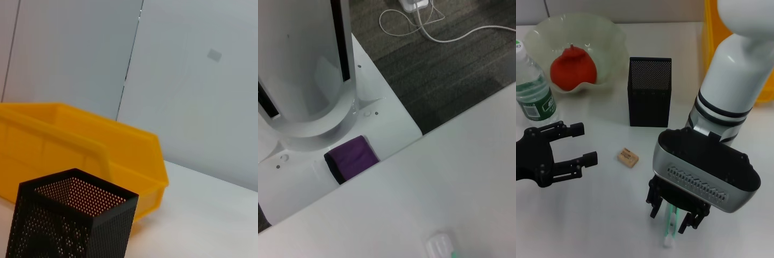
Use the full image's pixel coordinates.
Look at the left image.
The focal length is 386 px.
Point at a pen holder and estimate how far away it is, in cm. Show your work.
Position in the image: (68, 219)
Opposite edges: (13, 213), (134, 213)
Size in the image = 134 - 13 = 121 px
True size ~ 9.8 cm
Distance from the camera = focal length * true size / size in the image = 386 * 9.8 / 121 = 31.3 cm
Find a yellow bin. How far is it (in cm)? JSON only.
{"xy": [75, 151], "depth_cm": 45.1}
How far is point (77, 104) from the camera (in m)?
0.78
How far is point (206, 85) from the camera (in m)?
0.89
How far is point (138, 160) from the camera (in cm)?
55.6
